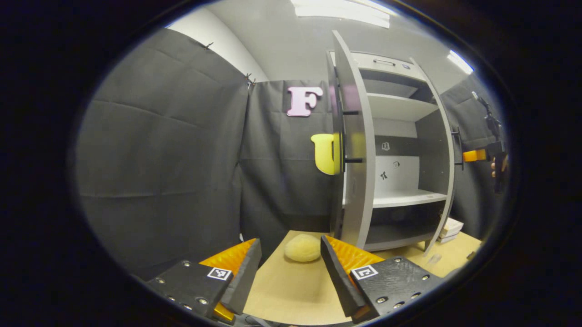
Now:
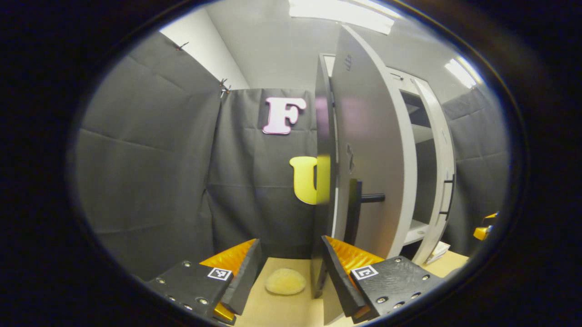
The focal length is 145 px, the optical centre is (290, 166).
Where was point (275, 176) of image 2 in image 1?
[298, 150]
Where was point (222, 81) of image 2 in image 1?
[247, 76]
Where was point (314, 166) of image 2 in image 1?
[332, 141]
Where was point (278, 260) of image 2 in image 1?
[299, 232]
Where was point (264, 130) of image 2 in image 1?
[288, 113]
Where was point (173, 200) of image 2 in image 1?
[209, 169]
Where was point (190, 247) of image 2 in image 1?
[218, 213]
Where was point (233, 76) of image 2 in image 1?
[255, 70]
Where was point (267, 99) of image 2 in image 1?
[289, 88]
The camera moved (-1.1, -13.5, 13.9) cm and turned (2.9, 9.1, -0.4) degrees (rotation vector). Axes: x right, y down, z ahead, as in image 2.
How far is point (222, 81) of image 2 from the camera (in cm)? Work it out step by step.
Same point in image 1: (247, 76)
Lens distortion: too large to triangulate
Estimated depth ≈ 88.4 cm
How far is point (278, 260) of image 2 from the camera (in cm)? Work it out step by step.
Same point in image 1: (299, 232)
Lens distortion: too large to triangulate
Estimated depth ≈ 76.8 cm
